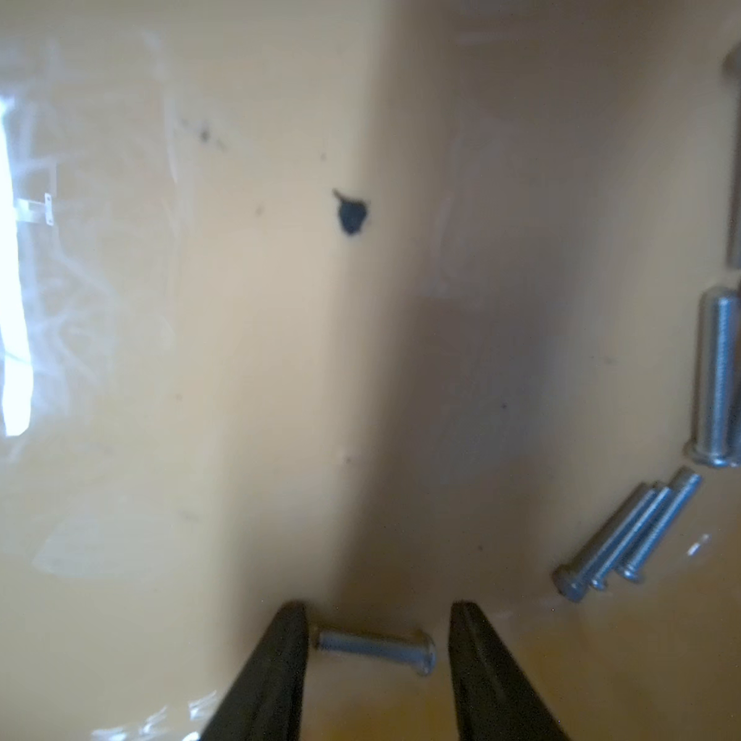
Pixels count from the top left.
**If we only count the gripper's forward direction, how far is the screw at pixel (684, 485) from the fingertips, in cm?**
2.3

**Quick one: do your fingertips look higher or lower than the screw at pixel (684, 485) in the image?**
lower

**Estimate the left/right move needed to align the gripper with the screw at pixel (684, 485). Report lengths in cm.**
8.0 right

